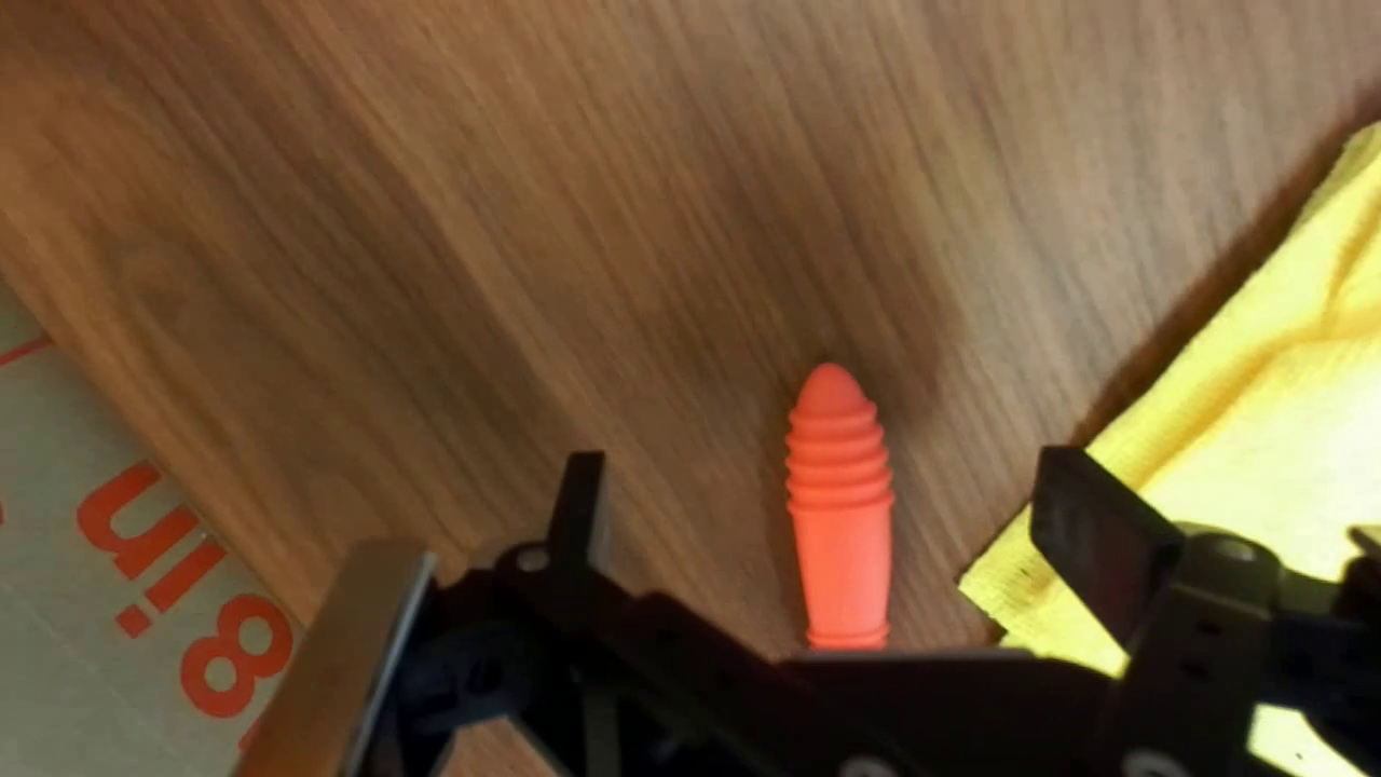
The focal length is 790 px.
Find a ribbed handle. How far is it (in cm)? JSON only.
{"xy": [838, 540], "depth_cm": 18.2}
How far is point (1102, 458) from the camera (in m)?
0.183
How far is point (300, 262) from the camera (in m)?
0.175
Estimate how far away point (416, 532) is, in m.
0.199
